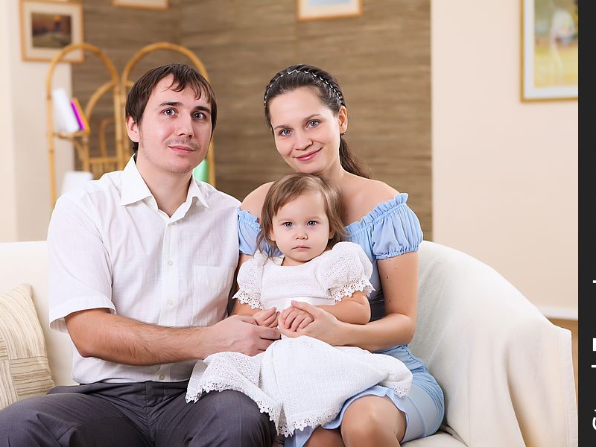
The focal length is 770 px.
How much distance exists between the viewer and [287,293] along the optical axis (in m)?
2.05

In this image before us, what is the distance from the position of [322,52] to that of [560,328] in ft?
13.4

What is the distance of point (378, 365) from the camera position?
1.87 m

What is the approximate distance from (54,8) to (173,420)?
430 centimetres

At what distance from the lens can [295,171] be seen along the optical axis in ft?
7.59

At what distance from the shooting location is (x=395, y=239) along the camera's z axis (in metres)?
2.09

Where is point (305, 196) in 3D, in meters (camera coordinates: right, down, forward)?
(0.02, -0.07, 2.04)

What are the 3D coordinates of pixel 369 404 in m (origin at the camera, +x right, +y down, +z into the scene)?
(0.16, 0.42, 1.77)

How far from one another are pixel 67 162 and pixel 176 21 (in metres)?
1.57

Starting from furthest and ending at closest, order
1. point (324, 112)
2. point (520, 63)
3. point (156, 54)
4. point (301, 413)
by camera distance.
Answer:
1. point (156, 54)
2. point (520, 63)
3. point (324, 112)
4. point (301, 413)

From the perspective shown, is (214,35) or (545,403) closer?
(545,403)

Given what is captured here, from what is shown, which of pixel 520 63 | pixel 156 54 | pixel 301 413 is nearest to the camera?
pixel 301 413

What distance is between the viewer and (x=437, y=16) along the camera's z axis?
5.19 meters

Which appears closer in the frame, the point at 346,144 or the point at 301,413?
the point at 301,413

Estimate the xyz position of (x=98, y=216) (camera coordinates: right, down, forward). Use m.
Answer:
(-0.54, -0.02, 2.09)

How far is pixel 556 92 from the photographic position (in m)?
4.88

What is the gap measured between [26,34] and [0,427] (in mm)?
4140

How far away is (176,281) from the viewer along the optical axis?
2.12m

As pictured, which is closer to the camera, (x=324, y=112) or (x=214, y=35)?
(x=324, y=112)

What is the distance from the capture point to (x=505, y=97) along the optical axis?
16.5 feet

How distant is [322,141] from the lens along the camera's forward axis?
7.08 ft

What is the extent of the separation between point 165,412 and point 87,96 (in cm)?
410

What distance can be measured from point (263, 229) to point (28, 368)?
31.2 inches
